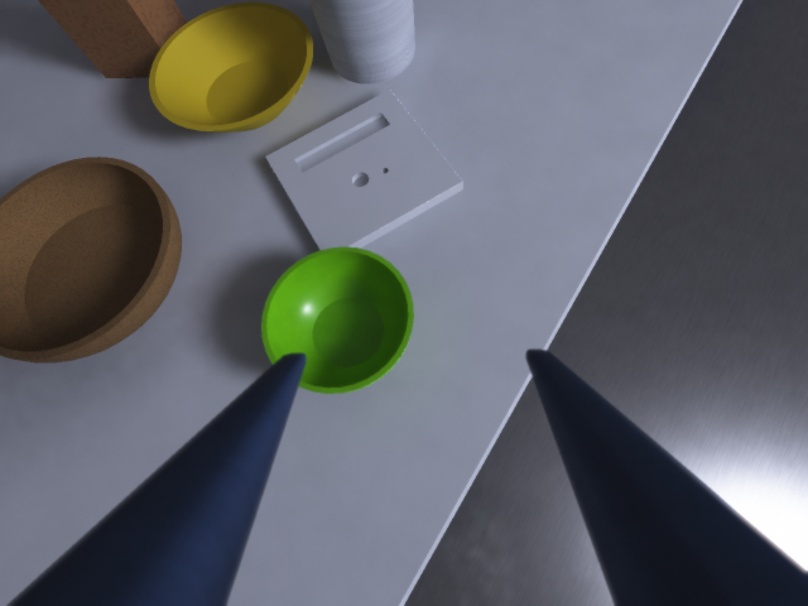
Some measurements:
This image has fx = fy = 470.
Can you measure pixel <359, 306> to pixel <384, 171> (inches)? Approximately 3.8 in
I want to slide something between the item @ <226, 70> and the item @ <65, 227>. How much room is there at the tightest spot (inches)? Approximately 1.6 in
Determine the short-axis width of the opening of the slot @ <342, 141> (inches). Approximately 0.5 in
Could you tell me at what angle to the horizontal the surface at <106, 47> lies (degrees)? Approximately 90 deg
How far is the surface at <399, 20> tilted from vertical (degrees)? Approximately 2 deg
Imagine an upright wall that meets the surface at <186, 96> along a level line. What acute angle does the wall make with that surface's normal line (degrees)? Approximately 49 deg
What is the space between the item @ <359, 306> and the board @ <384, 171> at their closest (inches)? Approximately 0.5 in
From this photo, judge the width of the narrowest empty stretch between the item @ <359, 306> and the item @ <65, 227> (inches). Approximately 2.6 in
